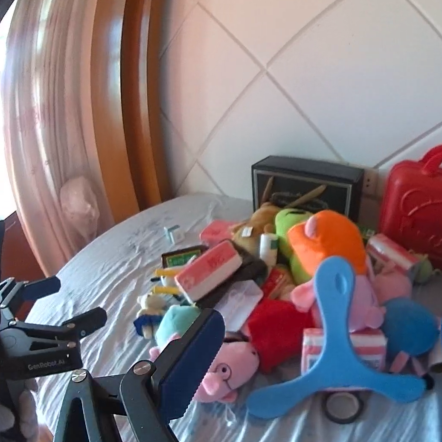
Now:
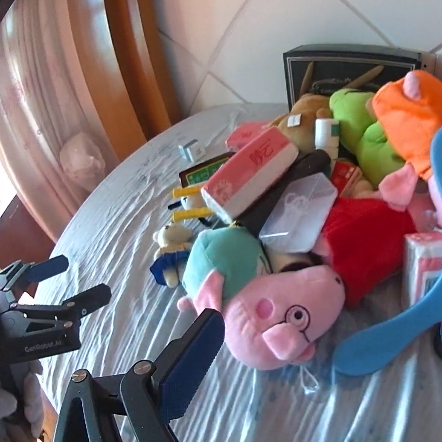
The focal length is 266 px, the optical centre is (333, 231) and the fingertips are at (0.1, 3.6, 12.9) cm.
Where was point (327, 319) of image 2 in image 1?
[243, 376]
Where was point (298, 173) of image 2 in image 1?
[241, 275]
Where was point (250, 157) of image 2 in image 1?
[208, 262]
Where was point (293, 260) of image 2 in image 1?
[229, 335]
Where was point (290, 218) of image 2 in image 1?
[231, 307]
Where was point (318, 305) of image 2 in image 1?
[238, 365]
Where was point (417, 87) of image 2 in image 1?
[314, 228]
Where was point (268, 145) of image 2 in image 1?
[221, 255]
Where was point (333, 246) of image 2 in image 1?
[251, 330]
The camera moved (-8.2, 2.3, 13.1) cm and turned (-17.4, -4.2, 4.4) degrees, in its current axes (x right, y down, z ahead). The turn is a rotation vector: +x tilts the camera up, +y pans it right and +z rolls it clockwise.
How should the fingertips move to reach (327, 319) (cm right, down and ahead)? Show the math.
Same point in image 1: (243, 376)
Lens distortion: too large to triangulate
Depth by eye ≈ 23.4 cm
Right of the camera ≈ -0.6 cm
Down from the camera ≈ 8.1 cm
From the fingertips = (right, down, depth) - fingertips = (-0.6, 8.1, 23.4) - (0.1, 3.6, 12.9) = (-0.7, 4.5, 10.5) cm
Between the fingers? no
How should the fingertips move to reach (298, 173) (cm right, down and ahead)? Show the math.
Same point in image 1: (241, 275)
Lens distortion: too large to triangulate
Depth by eye ≈ 31.6 cm
Right of the camera ≈ -4.3 cm
Down from the camera ≈ -7.1 cm
From the fingertips = (right, down, depth) - fingertips = (-4.3, -7.1, 31.6) - (0.1, 3.6, 12.9) = (-4.4, -10.7, 18.7) cm
Between the fingers? no
